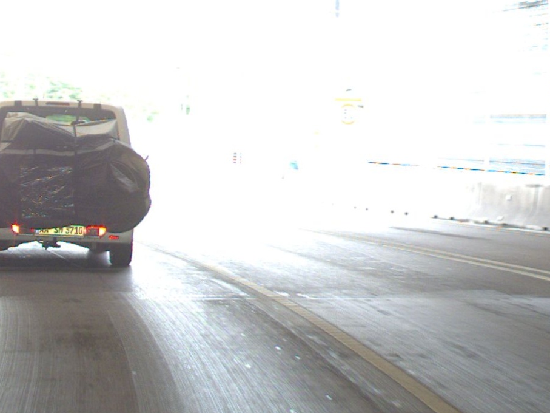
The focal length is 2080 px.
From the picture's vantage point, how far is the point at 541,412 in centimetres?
1130

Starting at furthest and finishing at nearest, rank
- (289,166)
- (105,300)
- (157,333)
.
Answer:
(289,166) → (105,300) → (157,333)

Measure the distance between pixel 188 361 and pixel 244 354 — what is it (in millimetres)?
586

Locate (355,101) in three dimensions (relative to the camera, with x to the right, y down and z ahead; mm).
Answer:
(2116, -2768, 54958)

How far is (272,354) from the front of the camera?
46.6ft

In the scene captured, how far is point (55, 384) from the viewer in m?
12.6

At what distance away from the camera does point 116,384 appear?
12.5 m

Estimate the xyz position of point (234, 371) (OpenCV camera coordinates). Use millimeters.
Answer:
(-251, 1031, 13151)

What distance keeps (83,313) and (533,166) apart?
2731cm

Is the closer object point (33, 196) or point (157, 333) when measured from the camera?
point (157, 333)

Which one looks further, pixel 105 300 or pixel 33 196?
pixel 33 196

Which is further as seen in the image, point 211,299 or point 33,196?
point 33,196

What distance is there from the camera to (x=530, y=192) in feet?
129

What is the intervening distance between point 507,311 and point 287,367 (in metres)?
4.62

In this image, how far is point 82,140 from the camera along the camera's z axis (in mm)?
21267

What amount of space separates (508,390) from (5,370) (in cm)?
327

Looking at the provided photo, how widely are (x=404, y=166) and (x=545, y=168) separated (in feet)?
36.5

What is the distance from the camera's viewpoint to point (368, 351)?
47.5 ft

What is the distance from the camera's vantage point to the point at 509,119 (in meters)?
45.2

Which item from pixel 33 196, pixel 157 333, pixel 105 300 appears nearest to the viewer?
pixel 157 333

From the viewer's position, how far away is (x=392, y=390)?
1225 centimetres

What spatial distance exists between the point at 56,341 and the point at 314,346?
6.10ft

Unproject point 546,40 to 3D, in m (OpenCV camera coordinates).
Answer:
(5.61, -3.39, 42.82)
